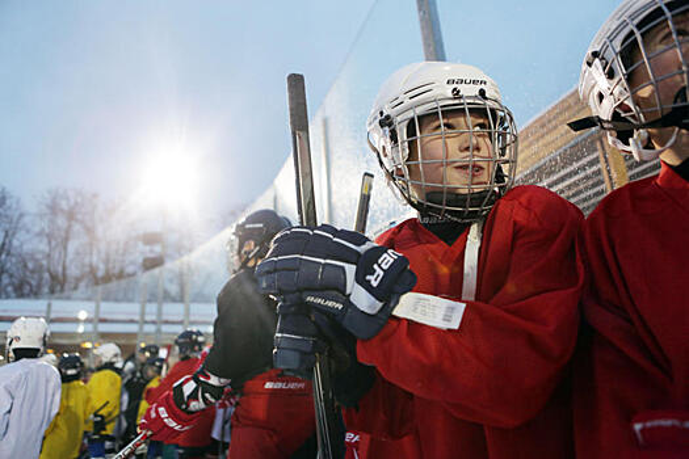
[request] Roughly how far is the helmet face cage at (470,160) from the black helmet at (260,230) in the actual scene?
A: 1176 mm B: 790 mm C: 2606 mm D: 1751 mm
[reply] A
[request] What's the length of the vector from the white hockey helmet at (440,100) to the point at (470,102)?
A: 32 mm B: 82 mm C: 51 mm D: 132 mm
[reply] C
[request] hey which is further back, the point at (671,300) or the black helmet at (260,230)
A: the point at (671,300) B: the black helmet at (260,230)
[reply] B
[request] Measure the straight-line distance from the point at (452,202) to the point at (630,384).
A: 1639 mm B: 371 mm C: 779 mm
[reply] B
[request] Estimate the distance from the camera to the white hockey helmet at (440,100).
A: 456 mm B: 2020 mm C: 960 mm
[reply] C
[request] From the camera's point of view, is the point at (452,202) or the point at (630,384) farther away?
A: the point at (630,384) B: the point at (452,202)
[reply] B
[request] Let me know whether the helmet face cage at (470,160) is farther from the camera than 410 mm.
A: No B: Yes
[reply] B
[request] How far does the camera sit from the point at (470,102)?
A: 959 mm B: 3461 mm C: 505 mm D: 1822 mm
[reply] A
